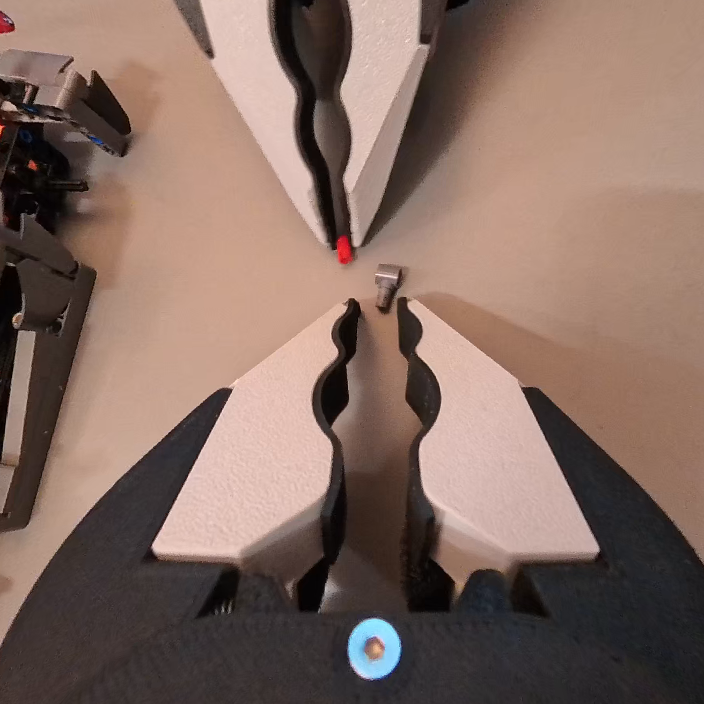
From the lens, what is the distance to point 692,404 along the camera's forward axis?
0.126 m

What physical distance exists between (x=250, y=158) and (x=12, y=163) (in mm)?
89

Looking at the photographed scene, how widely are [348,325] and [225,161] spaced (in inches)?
4.18

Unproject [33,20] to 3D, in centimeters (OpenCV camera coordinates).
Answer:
(-15.8, -16.7, 22.6)

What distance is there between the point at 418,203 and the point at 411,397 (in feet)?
0.282

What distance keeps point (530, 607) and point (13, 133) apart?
22.6 centimetres

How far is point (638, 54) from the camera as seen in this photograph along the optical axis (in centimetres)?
15.2

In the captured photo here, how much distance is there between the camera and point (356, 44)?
11.7cm

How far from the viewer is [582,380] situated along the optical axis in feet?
0.442

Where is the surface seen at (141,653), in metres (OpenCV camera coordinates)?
(-0.023, 0.034, 0.051)

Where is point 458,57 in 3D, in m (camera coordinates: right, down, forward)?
(0.044, -0.118, 0.168)

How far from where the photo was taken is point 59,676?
5.3 centimetres

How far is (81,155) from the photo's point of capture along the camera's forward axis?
0.200 m

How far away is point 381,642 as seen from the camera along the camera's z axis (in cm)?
5.2

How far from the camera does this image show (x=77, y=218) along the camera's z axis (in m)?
0.193

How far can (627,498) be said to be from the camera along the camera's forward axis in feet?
0.223
